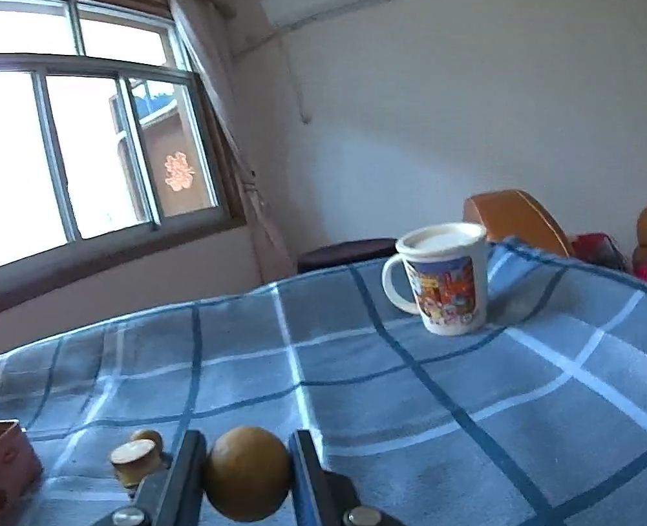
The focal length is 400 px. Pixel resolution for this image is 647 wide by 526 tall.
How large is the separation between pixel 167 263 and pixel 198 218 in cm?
45.8

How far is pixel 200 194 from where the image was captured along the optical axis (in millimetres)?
2406

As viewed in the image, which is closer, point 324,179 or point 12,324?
point 12,324

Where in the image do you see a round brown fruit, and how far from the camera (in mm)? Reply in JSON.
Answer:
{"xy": [249, 475], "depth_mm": 92}

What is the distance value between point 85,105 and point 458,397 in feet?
6.668

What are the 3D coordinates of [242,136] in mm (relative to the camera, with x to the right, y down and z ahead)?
(-497, -847, 2487)

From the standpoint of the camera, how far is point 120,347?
0.443 m

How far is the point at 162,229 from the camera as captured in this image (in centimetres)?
195.4

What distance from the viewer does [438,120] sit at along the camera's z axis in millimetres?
2330

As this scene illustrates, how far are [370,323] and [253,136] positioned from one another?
101.53 inches

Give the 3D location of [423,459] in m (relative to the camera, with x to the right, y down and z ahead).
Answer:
(0.065, 0.113, 0.212)

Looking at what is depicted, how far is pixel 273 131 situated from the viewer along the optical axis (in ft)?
8.912

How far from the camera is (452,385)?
0.292 m

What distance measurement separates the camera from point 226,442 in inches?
3.93

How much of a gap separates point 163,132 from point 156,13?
33.89 inches

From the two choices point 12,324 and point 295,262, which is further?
point 295,262

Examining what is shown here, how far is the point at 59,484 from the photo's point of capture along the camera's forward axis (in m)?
0.210

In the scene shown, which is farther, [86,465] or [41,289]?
[41,289]

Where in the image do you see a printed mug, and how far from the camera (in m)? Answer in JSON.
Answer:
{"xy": [446, 278], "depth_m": 0.374}
